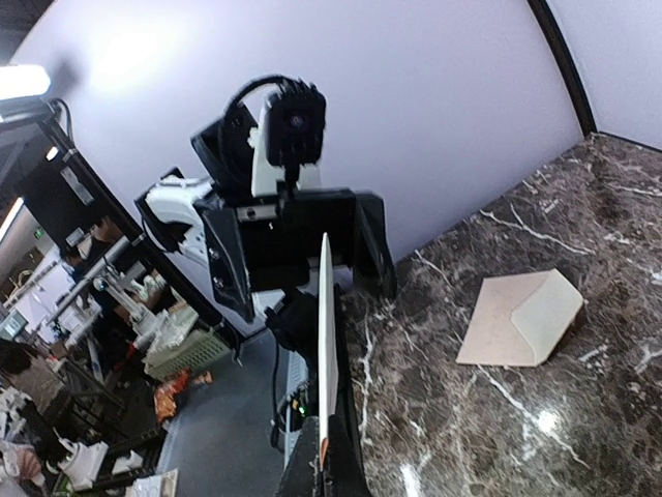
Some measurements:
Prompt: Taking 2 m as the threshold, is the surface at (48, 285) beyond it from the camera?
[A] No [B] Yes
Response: B

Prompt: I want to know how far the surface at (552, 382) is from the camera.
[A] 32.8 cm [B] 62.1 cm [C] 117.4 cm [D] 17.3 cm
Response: A

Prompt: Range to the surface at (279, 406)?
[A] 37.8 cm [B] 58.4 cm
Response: B

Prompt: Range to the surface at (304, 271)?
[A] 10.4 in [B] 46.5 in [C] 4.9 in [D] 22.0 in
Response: A

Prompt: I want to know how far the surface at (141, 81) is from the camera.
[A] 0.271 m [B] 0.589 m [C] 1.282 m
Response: B

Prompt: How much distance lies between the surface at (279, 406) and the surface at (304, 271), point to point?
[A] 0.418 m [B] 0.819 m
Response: A

